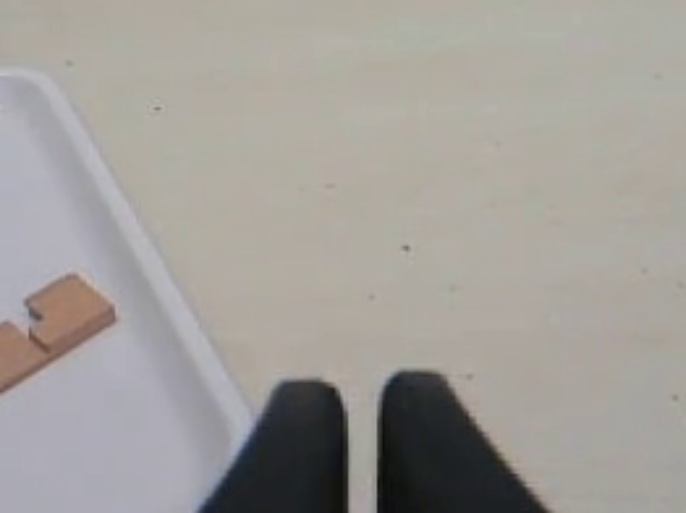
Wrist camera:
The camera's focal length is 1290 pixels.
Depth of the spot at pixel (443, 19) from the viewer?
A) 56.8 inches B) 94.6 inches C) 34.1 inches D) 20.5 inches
D
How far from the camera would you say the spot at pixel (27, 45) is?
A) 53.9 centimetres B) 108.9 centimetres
A
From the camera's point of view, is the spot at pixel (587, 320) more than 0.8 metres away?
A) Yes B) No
B
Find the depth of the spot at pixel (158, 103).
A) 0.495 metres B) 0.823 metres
A
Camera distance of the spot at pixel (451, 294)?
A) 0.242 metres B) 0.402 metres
B
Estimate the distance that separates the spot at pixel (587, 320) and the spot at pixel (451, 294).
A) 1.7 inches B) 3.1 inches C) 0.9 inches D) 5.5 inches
A
